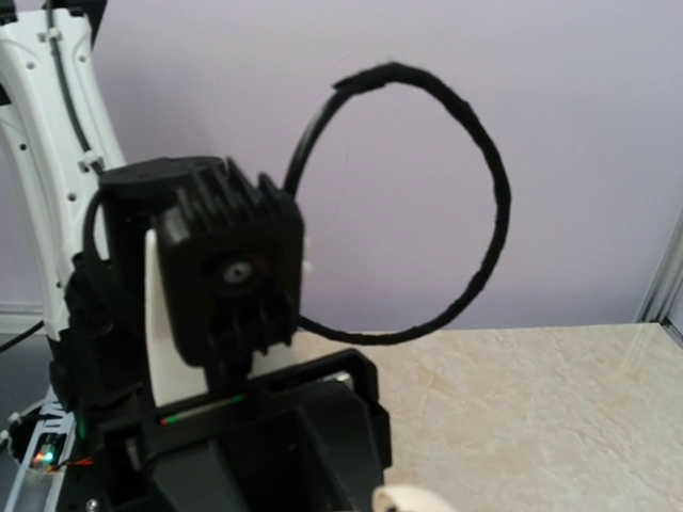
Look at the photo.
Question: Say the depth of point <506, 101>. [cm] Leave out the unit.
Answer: 61.8

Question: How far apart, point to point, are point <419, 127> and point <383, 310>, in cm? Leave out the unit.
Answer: 26.4

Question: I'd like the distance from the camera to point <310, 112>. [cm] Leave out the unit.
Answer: 59.7

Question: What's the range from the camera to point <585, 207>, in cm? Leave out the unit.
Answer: 71.1

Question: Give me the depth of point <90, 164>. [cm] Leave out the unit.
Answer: 30.5

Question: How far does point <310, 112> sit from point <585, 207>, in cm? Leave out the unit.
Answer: 40.1

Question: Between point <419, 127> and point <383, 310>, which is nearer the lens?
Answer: point <419, 127>

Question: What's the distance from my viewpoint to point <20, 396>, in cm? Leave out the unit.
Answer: 53.6

